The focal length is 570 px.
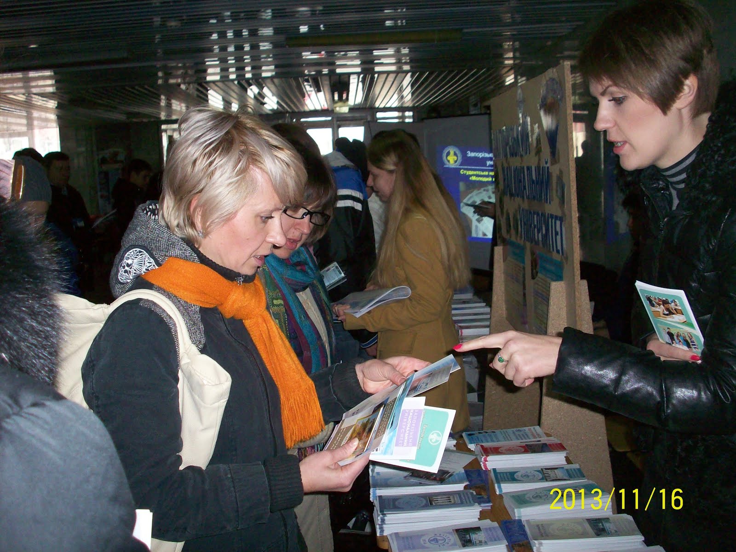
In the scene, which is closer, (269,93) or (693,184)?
(693,184)

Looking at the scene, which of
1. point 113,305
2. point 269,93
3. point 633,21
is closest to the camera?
point 113,305

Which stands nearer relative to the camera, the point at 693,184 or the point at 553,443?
the point at 693,184

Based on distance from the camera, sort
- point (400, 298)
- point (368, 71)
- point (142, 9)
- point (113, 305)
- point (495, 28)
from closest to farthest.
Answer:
1. point (113, 305)
2. point (400, 298)
3. point (142, 9)
4. point (495, 28)
5. point (368, 71)

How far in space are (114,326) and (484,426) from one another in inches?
92.4

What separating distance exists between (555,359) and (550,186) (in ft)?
2.95

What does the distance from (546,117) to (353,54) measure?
4949mm

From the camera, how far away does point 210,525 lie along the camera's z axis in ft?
3.64

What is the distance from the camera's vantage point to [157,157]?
13789 millimetres

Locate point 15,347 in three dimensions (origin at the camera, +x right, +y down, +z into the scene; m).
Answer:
(-0.39, 0.08, 0.63)

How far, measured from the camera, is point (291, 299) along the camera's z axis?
2.21 m

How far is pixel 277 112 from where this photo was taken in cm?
1299

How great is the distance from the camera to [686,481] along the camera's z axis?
139cm

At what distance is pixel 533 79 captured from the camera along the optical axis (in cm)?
212

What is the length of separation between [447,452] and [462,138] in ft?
17.2

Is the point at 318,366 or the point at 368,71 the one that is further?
the point at 368,71

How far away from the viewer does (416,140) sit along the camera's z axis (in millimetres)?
3479

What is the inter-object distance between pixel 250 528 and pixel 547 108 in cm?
162

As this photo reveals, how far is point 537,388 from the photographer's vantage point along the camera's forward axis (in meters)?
2.95

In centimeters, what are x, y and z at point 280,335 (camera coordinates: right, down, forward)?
(-24, 16, 156)

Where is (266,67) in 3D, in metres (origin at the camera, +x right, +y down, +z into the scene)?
(-1.24, -2.54, 6.96)

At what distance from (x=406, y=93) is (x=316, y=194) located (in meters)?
8.77

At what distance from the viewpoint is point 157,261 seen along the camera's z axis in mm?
1261
